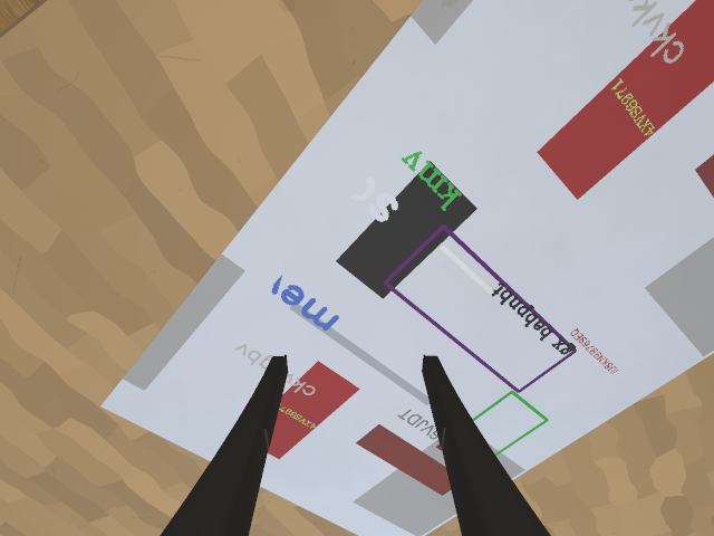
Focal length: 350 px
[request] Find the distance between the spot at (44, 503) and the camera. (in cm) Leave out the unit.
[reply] 20.8
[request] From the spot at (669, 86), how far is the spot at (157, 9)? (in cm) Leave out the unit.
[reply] 17.4
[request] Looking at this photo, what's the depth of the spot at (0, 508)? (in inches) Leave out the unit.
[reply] 8.2
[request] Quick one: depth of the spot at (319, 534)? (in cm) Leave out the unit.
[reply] 22.8
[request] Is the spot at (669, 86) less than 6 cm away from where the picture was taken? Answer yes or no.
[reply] no
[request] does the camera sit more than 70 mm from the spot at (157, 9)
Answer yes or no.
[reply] yes
